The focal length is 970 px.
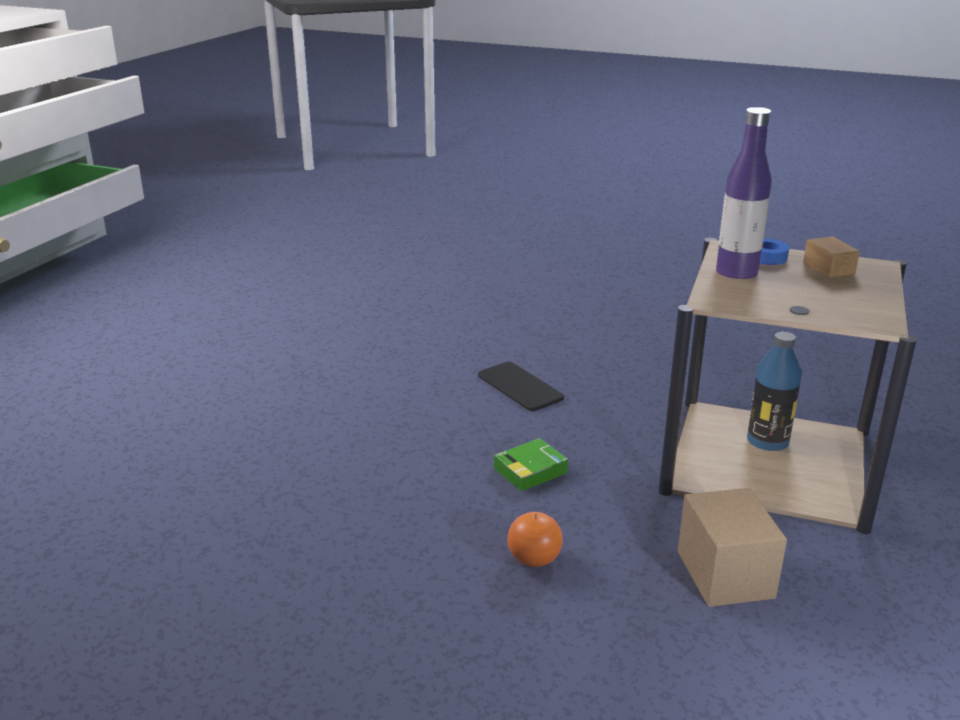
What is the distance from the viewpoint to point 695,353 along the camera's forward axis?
5.245 feet

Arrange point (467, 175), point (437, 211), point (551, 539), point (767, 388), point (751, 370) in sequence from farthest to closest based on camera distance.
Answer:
point (467, 175), point (437, 211), point (751, 370), point (767, 388), point (551, 539)

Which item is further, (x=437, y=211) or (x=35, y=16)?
(x=437, y=211)

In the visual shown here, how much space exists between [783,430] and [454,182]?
1.488 meters

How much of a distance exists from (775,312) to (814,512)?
306mm

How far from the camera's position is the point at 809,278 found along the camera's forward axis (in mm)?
1381

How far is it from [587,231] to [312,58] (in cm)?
241.8

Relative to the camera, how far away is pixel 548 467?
4.734 feet

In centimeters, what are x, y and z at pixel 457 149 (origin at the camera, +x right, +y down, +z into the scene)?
(-7.0, -65.9, 304.4)

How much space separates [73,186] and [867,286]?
1.796 m

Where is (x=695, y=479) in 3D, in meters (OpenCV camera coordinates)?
(0.321, 0.178, 1.447)

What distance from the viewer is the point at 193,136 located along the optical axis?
3.171 meters

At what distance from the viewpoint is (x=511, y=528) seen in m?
1.272

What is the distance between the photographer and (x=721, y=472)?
1.463 metres

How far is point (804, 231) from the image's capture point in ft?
7.883

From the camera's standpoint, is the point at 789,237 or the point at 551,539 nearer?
the point at 551,539

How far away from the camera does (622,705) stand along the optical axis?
107.5cm
